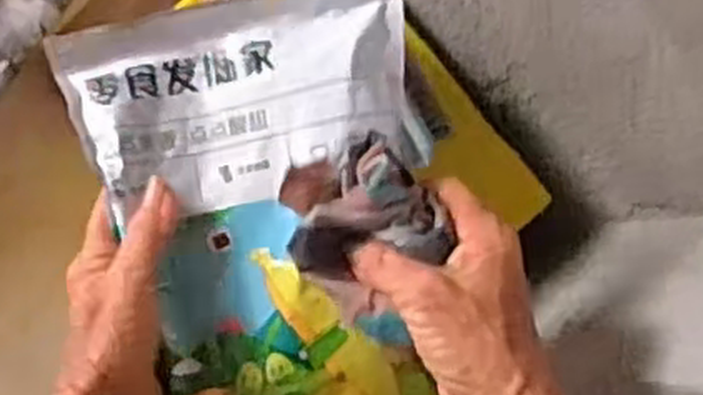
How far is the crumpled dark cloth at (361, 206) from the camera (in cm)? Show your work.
Endpoints: (299, 271), (411, 174)
Actual size ~ 6.7 cm
Apparent size = sqrt((411 - 299)**2 + (271 - 174)**2) = 148 px
Focal length ~ 990 px
Distance from the camera = focal length * actual size / apparent size = 990 * 6.7 / 148 = 44.8 cm
